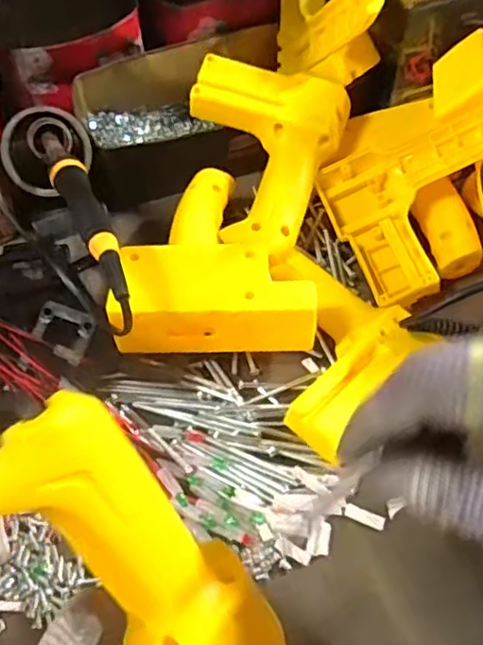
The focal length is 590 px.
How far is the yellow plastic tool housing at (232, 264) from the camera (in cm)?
40.2
